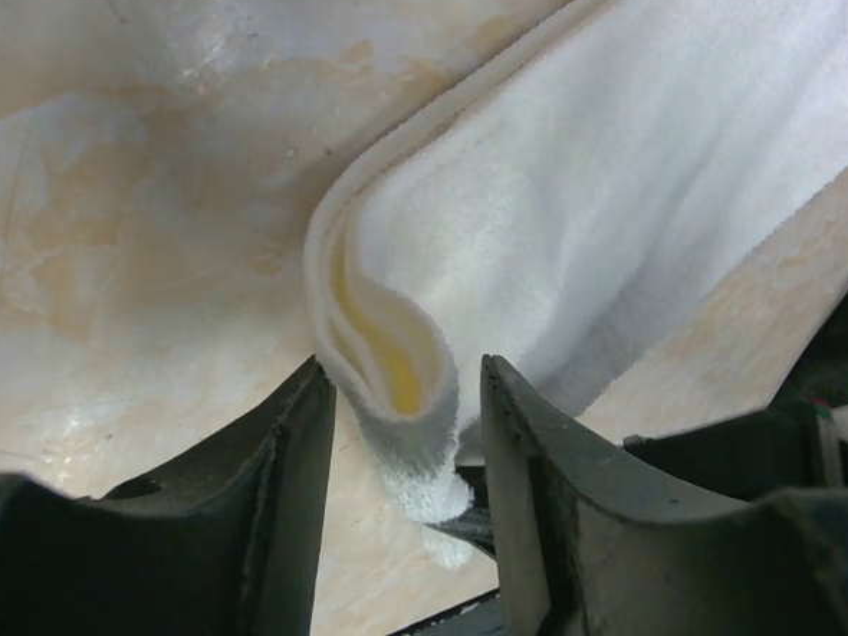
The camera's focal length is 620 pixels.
Lining my fingers up with the towel located at <538, 222> takes a sideways move of 3.8 cm right.
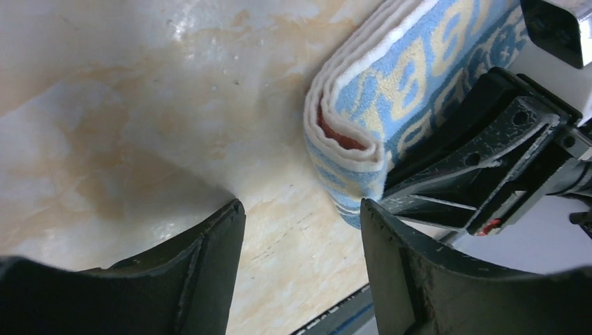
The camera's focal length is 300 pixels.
Lining my fingers up with the towel located at <395, 79> takes a sideways move of 4.9 cm right.
